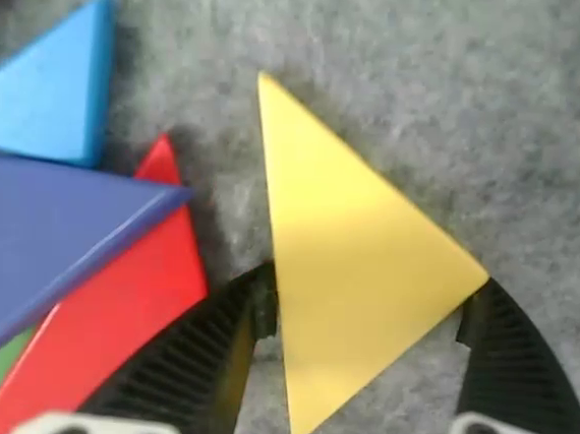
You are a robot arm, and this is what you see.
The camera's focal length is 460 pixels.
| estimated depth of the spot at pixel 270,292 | 105 millimetres |
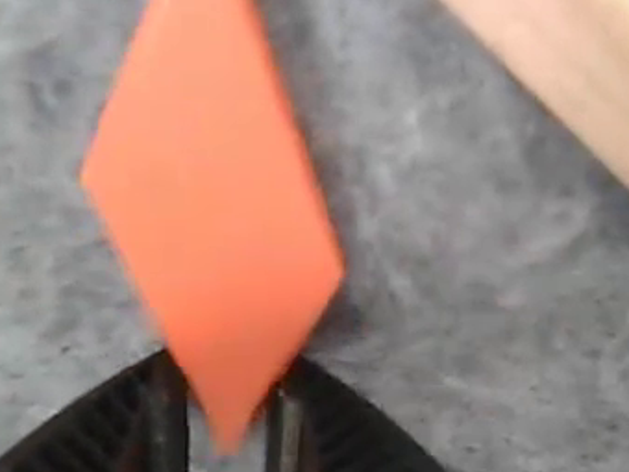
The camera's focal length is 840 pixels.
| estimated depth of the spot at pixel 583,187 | 107 millimetres |
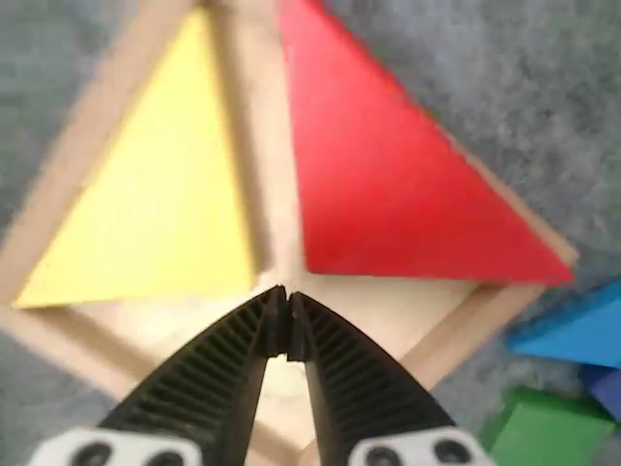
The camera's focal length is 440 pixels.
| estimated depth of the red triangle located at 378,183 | 103 millimetres |
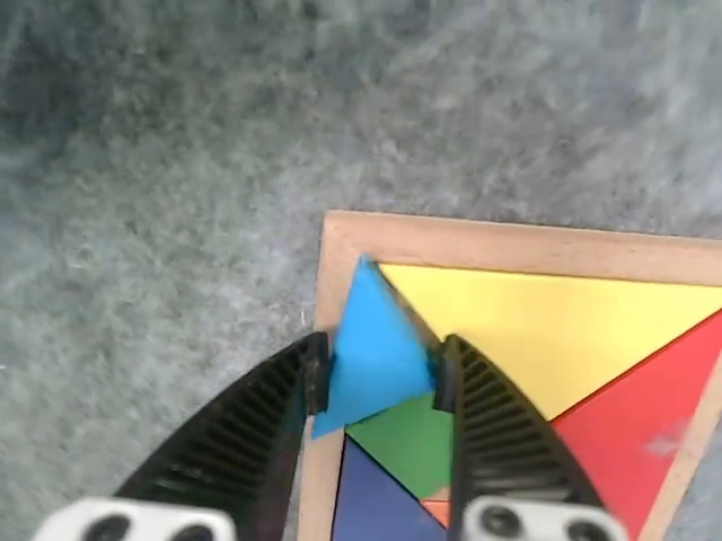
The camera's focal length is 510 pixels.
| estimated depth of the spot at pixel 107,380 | 133 millimetres |
